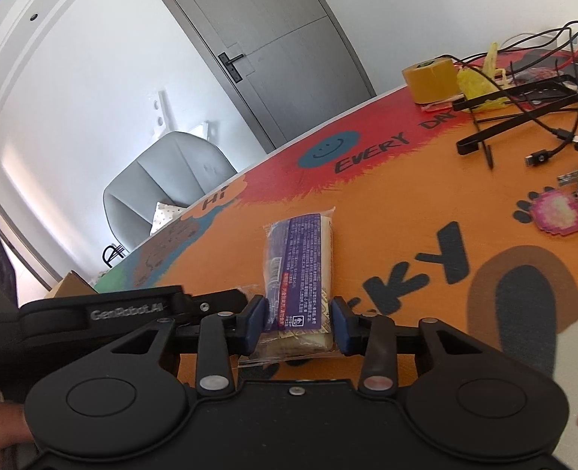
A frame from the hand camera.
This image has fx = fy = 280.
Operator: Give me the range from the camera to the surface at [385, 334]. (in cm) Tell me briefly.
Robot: Measured from the camera, the surface at [385, 334] is 8.1 centimetres away.
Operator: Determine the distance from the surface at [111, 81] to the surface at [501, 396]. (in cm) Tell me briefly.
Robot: The distance separating the surface at [111, 81] and the surface at [501, 396] is roughly 224.2 centimetres.
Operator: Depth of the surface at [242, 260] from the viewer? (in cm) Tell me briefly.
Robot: From the viewpoint of this photo, the surface at [242, 260] is 27.8 centimetres away.
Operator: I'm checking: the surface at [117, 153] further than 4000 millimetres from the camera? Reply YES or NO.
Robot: NO
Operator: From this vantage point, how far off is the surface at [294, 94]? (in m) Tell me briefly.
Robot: The surface at [294, 94] is at a depth of 1.702 metres.
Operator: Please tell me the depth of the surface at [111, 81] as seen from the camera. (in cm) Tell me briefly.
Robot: The surface at [111, 81] appears at a camera distance of 146.8 centimetres.
